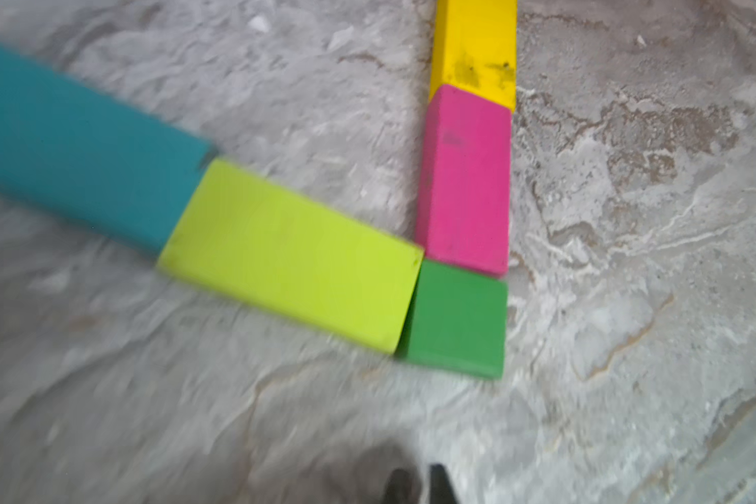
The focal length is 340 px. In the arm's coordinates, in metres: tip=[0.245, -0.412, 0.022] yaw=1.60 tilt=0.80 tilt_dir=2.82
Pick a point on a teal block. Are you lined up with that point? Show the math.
Teal block: at (35, 137)
Spot straight below the gripper: (418, 479)
Error right in the picture ≈ -0.093 m
Error up in the picture ≈ 0.073 m
Picture right, in the arm's axes = (cos(yaw), sin(yaw)) = (cos(1.60), sin(1.60)) = (-0.029, 1.000)
Picture up, in the arm's axes = (-sin(yaw), cos(yaw)) = (-1.000, -0.029)
Move = error right × picture right + error up × picture up = -0.093 × (-0.029, 1.000) + 0.073 × (-1.000, -0.029) = (-0.070, -0.095) m
New position = tip + move = (0.245, -0.412) + (-0.070, -0.095) = (0.175, -0.507) m
Distance to move = √((-0.070)² + (-0.095)²) = 0.118 m
Lined up (within 0.02 m)? 0.118 ≥ 0.02, so no
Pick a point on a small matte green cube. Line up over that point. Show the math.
Small matte green cube: at (452, 337)
Spot straight below the gripper: (418, 479)
Error right in the picture ≈ 0.006 m
Error up in the picture ≈ 0.036 m
Picture right, in the arm's axes = (cos(yaw), sin(yaw)) = (cos(1.60), sin(1.60)) = (-0.029, 1.000)
Picture up, in the arm's axes = (-sin(yaw), cos(yaw)) = (-1.000, -0.029)
Move = error right × picture right + error up × picture up = 0.006 × (-0.029, 1.000) + 0.036 × (-1.000, -0.029) = (-0.036, 0.005) m
New position = tip + move = (0.245, -0.412) + (-0.036, 0.005) = (0.209, -0.407) m
Distance to move = √((-0.036)² + 0.005²) = 0.036 m
Lined up before the move (within 0.02 m)? 0.036 ≥ 0.02, so no
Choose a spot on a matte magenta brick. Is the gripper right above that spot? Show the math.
Matte magenta brick: at (463, 196)
Spot straight below the gripper: (418, 479)
Error right in the picture ≈ 0.010 m
Error up in the picture ≈ 0.078 m
Picture right, in the arm's axes = (cos(yaw), sin(yaw)) = (cos(1.60), sin(1.60)) = (-0.029, 1.000)
Picture up, in the arm's axes = (-sin(yaw), cos(yaw)) = (-1.000, -0.029)
Move = error right × picture right + error up × picture up = 0.010 × (-0.029, 1.000) + 0.078 × (-1.000, -0.029) = (-0.078, 0.008) m
New position = tip + move = (0.245, -0.412) + (-0.078, 0.008) = (0.167, -0.404) m
Distance to move = √((-0.078)² + 0.008²) = 0.078 m
Lined up (within 0.02 m)? 0.078 ≥ 0.02, so no
